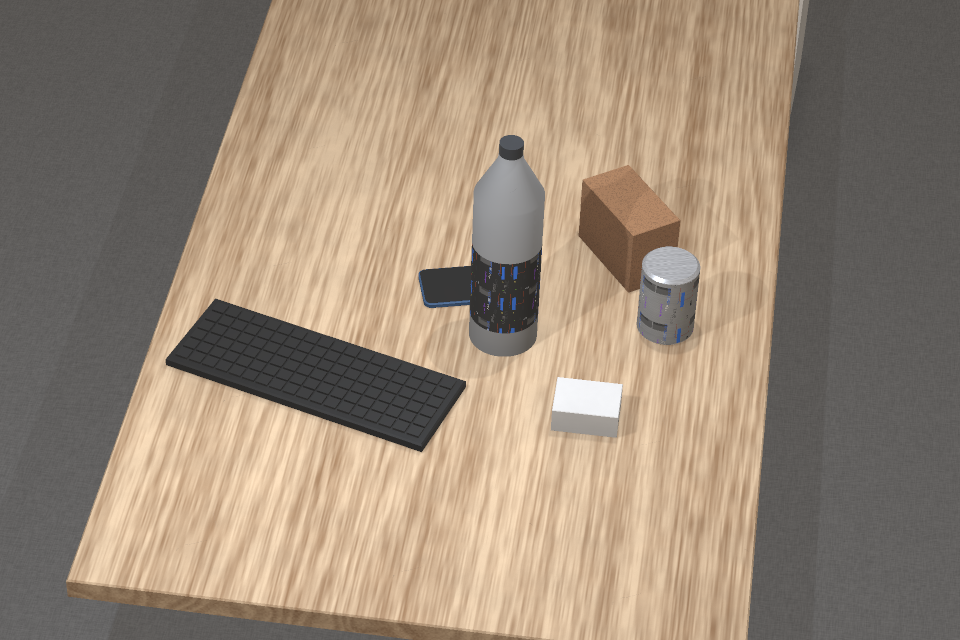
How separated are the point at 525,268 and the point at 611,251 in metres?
0.230

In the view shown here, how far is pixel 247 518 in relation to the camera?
304.6cm

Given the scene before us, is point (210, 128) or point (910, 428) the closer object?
point (910, 428)

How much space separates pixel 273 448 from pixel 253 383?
0.348 feet

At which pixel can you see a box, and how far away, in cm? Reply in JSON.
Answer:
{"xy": [624, 223], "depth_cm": 332.4}

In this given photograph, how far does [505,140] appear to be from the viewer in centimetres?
310.1

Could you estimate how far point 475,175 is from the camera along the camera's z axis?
11.644 feet

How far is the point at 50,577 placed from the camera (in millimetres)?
3782

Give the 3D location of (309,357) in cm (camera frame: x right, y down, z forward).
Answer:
(-21.5, 4.7, 323.6)

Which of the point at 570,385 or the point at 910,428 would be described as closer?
the point at 570,385

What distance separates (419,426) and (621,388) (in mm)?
256

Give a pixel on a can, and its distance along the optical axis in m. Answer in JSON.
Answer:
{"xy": [668, 295], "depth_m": 3.237}

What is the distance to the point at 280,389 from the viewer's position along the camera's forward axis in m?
3.190

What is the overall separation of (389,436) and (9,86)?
1803 mm

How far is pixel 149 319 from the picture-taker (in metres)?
4.215

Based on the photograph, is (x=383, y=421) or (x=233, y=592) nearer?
(x=233, y=592)

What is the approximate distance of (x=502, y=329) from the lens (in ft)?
10.633

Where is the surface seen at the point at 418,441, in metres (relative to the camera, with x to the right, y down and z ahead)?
(-0.075, 0.149, 3.132)

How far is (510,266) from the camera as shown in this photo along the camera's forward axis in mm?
3172
